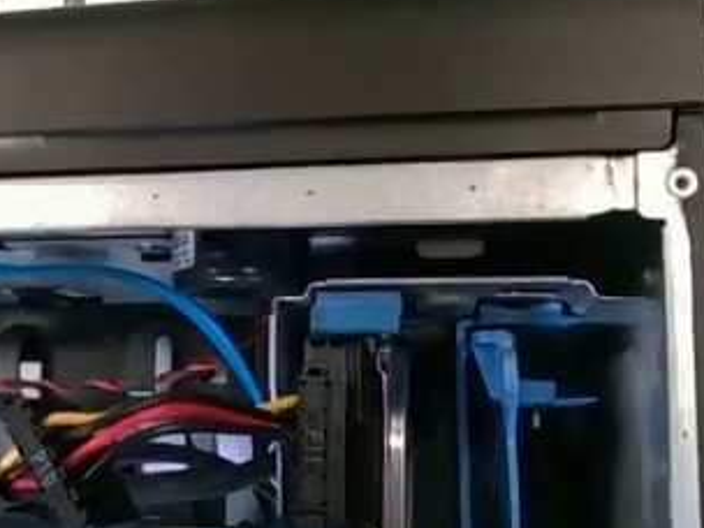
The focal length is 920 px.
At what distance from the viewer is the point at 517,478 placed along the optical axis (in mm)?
194

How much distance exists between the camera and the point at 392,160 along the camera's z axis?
0.164m

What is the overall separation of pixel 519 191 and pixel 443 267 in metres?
0.022

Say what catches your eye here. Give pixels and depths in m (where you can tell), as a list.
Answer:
- disk [327,438]: 0.172 m
- blue cable [24,267]

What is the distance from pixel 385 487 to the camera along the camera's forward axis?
173 millimetres

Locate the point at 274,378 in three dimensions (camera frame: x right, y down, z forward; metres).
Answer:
(-0.015, 0.022, 0.176)

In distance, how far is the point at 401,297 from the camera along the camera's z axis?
0.579 ft

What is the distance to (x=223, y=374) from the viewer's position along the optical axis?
0.228m

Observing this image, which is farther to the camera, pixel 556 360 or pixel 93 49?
pixel 556 360

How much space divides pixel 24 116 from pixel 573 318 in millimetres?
119

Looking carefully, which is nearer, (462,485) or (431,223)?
(431,223)

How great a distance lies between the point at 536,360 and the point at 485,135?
0.066 meters

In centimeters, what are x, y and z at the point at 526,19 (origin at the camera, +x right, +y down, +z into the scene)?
(3.0, -4.2, 16.5)

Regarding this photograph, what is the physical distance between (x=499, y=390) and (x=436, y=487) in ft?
0.102

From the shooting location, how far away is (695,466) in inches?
6.00

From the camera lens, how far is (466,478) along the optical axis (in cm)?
20.5

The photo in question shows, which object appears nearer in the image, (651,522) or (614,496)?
(651,522)

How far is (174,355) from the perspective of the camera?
227 mm
